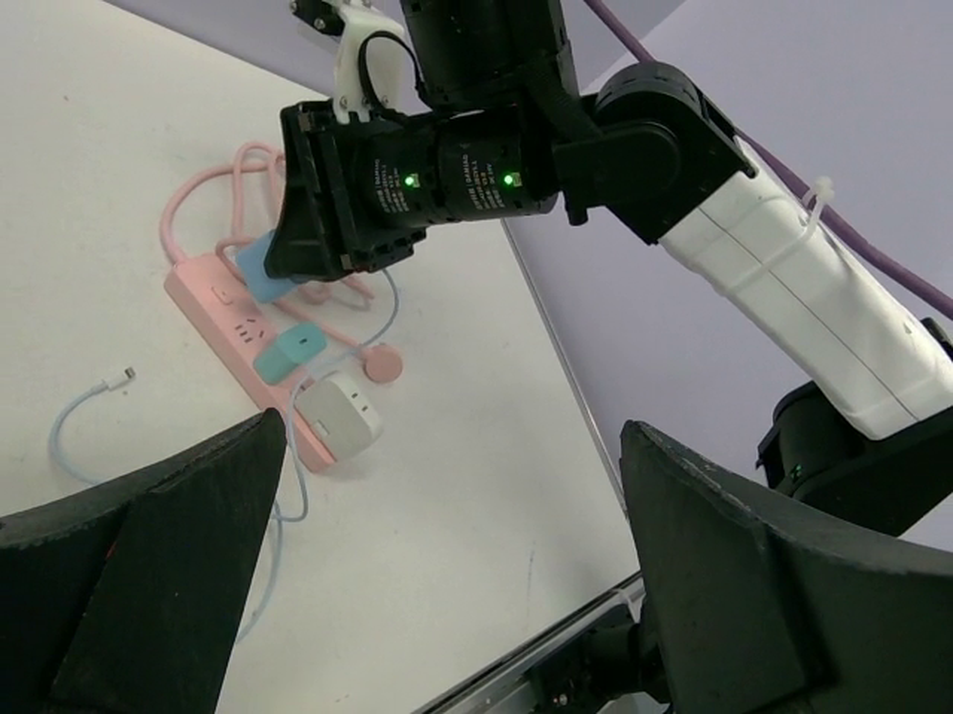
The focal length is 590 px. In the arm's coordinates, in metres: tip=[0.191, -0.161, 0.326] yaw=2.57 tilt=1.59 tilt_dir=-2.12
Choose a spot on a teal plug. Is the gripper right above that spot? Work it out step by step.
Teal plug: pixel (291, 350)
Where the gripper would land: (65, 655)
Error right in the picture ≈ 0.045 m
Error up in the picture ≈ 0.211 m
Picture right, in the arm's axes = (cos(yaw), sin(yaw)) = (cos(2.57), sin(2.57)) = (-0.841, 0.541)
Picture up, in the arm's axes = (-sin(yaw), cos(yaw)) = (-0.541, -0.841)
Move = error right × picture right + error up × picture up = 0.045 × (-0.841, 0.541) + 0.211 × (-0.541, -0.841) = (-0.152, -0.153) m
Goal = tip + move = (0.191, -0.161) + (-0.152, -0.153) = (0.039, -0.314) m
Length of the move = √((-0.152)² + (-0.153)²) = 0.216 m
Lined up (within 0.02 m)? 0.216 ≥ 0.02, so no
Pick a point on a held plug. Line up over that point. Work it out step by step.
Held plug: pixel (261, 268)
Where the gripper would land: (65, 655)
Error right in the picture ≈ -0.006 m (measured in the arm's xy plane; from this camera angle, the point appears right of the landing spot)
Error up in the picture ≈ 0.235 m
Picture right, in the arm's axes = (cos(yaw), sin(yaw)) = (cos(2.57), sin(2.57)) = (-0.841, 0.541)
Picture up, in the arm's axes = (-sin(yaw), cos(yaw)) = (-0.541, -0.841)
Move = error right × picture right + error up × picture up = -0.006 × (-0.841, 0.541) + 0.235 × (-0.541, -0.841) = (-0.122, -0.201) m
Goal = tip + move = (0.191, -0.161) + (-0.122, -0.201) = (0.069, -0.362) m
Length of the move = √((-0.122)² + (-0.201)²) = 0.235 m
Already lined up (within 0.02 m)? 0.235 ≥ 0.02, so no
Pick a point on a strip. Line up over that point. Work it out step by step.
Strip: pixel (224, 305)
Where the gripper would land: (65, 655)
Error right in the picture ≈ -0.004 m
Error up in the picture ≈ 0.254 m
Picture right, in the arm's axes = (cos(yaw), sin(yaw)) = (cos(2.57), sin(2.57)) = (-0.841, 0.541)
Picture up, in the arm's axes = (-sin(yaw), cos(yaw)) = (-0.541, -0.841)
Move = error right × picture right + error up × picture up = -0.004 × (-0.841, 0.541) + 0.254 × (-0.541, -0.841) = (-0.134, -0.216) m
Goal = tip + move = (0.191, -0.161) + (-0.134, -0.216) = (0.057, -0.377) m
Length of the move = √((-0.134)² + (-0.216)²) = 0.254 m
Already lined up (within 0.02 m)? 0.254 ≥ 0.02, so no
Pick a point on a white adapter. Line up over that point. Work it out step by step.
White adapter: pixel (340, 414)
Where the gripper would land: (65, 655)
Error right in the picture ≈ 0.098 m
Error up in the picture ≈ 0.179 m
Picture right, in the arm's axes = (cos(yaw), sin(yaw)) = (cos(2.57), sin(2.57)) = (-0.841, 0.541)
Picture up, in the arm's axes = (-sin(yaw), cos(yaw)) = (-0.541, -0.841)
Move = error right × picture right + error up × picture up = 0.098 × (-0.841, 0.541) + 0.179 × (-0.541, -0.841) = (-0.179, -0.098) m
Goal = tip + move = (0.191, -0.161) + (-0.179, -0.098) = (0.012, -0.259) m
Length of the move = √((-0.179)² + (-0.098)²) = 0.204 m
Already lined up (within 0.02 m)? 0.204 ≥ 0.02, so no
